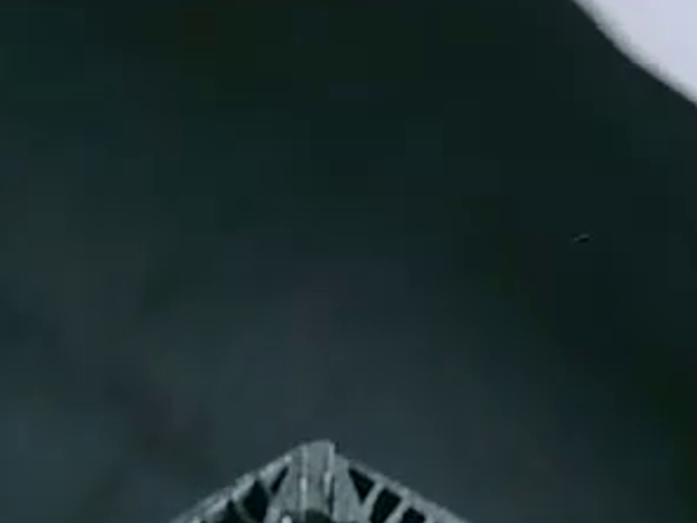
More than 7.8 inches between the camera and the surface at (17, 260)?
yep
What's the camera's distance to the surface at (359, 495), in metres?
Somewhere near 0.122 metres.
